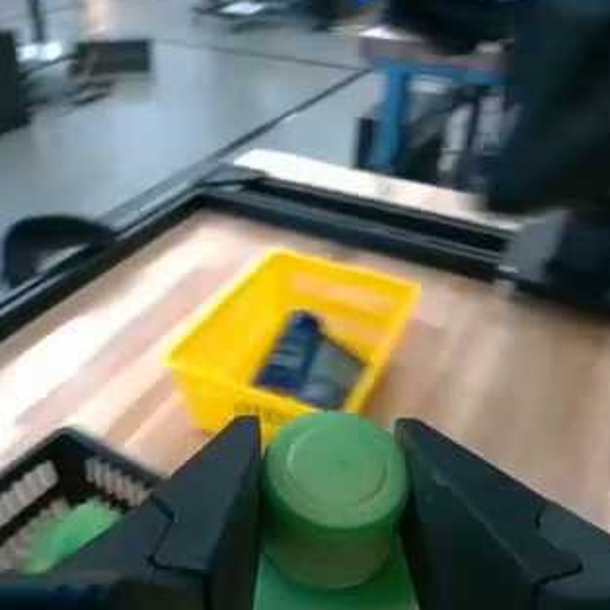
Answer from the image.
Operator: Quick one: is the cap @ (332, 472) under 2 inches wide? Return JSON.
Robot: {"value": true}
Operator: Would you say the yellow basket @ (357, 301) or the cap @ (332, 472) is farther from the camera? Return JSON.
Robot: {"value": "yellow basket"}
Operator: what depth is the small green bottle @ (336, 603) at
Give it in inches. Round it. Return JSON.
Robot: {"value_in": 4}
